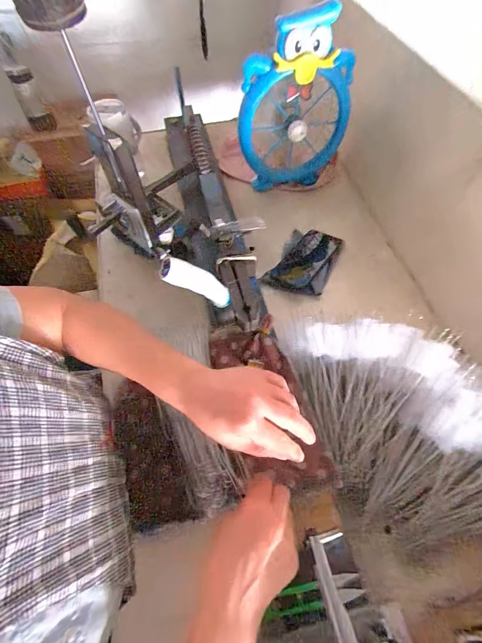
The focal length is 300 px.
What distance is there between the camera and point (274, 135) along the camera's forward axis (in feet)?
2.178

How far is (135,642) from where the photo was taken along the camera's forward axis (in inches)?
14.90

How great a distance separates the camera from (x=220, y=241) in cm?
46.8

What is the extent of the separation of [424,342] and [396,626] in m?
0.296

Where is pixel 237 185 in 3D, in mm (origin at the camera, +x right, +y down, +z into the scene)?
(-9, -345, 770)

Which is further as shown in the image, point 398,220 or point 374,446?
point 398,220

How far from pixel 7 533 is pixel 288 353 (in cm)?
35.1

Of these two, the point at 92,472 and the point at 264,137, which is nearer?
the point at 92,472

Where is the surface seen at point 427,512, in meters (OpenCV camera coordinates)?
(0.235, 0.241, 0.384)

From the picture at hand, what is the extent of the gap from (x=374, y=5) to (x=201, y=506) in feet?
4.494

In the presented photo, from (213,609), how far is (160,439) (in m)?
0.214

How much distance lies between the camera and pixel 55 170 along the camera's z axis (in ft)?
3.697

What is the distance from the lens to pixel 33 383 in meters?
0.260

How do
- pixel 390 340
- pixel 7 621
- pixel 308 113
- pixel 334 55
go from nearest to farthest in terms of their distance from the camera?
pixel 7 621 < pixel 390 340 < pixel 334 55 < pixel 308 113

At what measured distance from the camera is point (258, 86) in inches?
22.27

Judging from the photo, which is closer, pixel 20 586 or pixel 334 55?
pixel 20 586

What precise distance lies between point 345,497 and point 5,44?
1.444 m

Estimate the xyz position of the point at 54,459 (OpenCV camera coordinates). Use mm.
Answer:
(-156, 115, 254)

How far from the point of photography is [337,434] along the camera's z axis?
42.4 centimetres

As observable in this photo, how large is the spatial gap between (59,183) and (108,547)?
1238mm

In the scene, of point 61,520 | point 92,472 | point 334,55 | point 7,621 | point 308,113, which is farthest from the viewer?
point 308,113

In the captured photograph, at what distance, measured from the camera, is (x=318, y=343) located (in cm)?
42.8

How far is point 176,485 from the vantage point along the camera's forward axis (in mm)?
411
